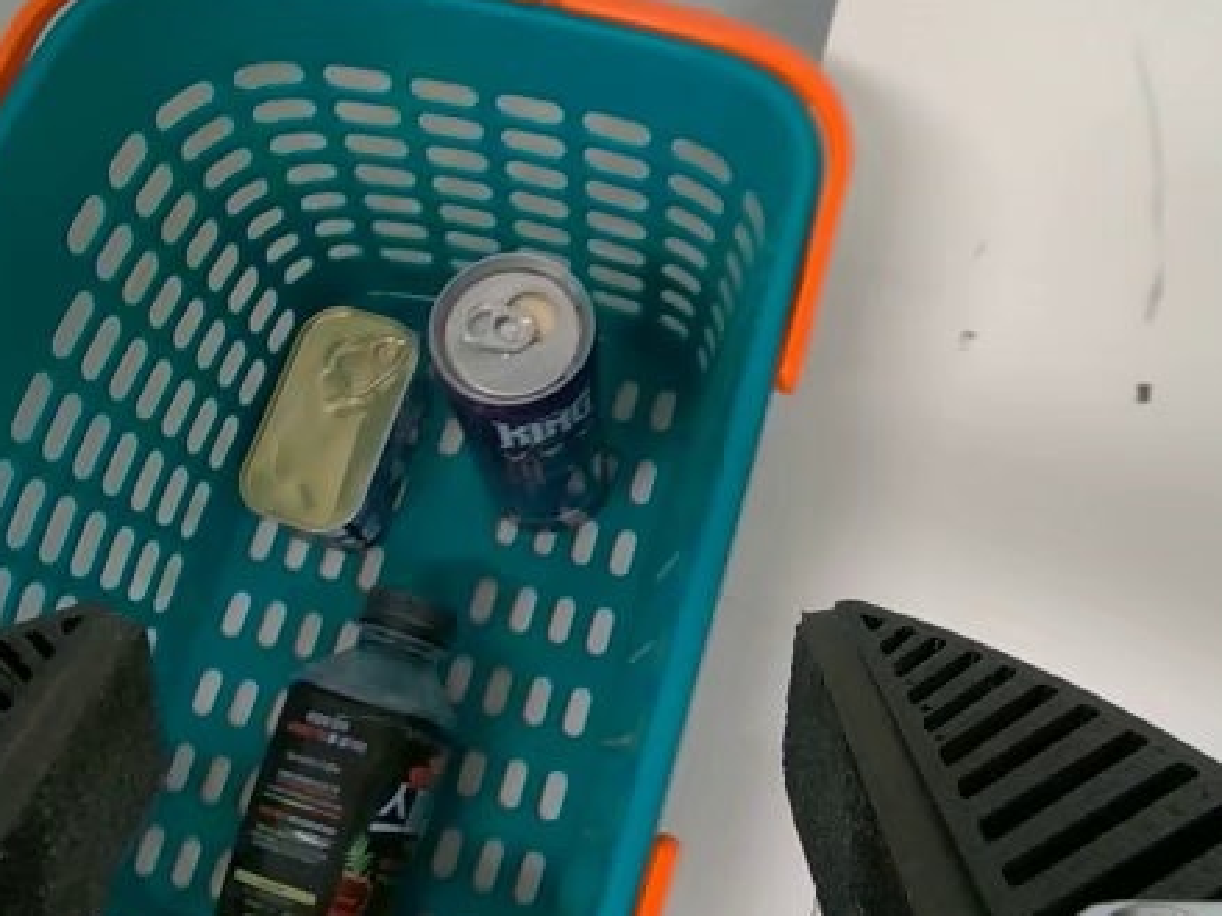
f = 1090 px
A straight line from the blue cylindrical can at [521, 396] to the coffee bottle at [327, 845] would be 18 centimeters long.
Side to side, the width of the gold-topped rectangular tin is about 6 centimeters.
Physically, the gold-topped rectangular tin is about 10 centimeters in length.
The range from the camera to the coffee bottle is 40 centimeters.
